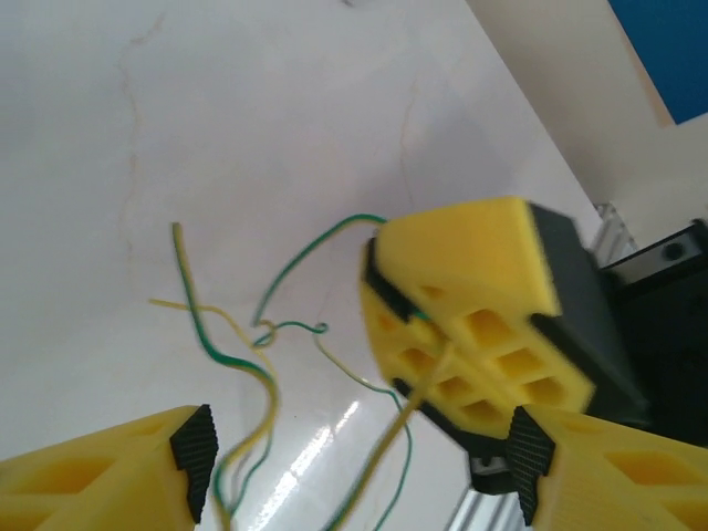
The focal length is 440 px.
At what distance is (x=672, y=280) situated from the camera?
0.124 m

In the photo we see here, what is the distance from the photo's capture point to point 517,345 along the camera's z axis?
97 mm

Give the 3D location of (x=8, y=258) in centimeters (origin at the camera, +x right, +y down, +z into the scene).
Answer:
(-20.5, -0.4, 25.4)

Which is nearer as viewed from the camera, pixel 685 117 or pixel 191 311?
pixel 191 311

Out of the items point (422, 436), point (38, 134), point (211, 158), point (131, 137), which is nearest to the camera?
point (38, 134)

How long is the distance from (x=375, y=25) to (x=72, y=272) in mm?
393

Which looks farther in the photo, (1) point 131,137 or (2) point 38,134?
(1) point 131,137

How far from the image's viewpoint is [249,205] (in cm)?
34.7

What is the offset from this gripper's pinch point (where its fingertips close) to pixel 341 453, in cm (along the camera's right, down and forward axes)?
(-1.2, 11.4, 24.9)

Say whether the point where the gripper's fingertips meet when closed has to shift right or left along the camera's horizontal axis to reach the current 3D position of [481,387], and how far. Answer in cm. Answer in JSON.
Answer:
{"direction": "right", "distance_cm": 3.0}

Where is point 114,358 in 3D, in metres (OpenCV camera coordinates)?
(-0.152, 0.059, 0.272)

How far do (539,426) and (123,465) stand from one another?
72 millimetres

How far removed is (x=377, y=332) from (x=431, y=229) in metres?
0.029

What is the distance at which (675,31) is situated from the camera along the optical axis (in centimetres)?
52.0

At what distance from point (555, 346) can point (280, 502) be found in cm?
28.0

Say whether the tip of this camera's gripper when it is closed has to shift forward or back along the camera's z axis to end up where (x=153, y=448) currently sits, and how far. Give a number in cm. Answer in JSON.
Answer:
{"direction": "back", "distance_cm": 2.1}

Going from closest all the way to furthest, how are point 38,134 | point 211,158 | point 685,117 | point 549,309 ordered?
1. point 549,309
2. point 38,134
3. point 211,158
4. point 685,117

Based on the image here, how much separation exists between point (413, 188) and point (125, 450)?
408mm

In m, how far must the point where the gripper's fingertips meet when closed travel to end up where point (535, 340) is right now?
0.042

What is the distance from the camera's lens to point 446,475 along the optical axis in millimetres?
393

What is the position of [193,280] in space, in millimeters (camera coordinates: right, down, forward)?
(-115, 11, 310)

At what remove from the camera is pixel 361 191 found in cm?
41.3

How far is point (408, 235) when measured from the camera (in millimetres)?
101

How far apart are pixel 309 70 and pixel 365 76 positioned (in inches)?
2.67

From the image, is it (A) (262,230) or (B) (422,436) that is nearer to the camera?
(A) (262,230)

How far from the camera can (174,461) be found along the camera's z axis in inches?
3.06

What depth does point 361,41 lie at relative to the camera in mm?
459
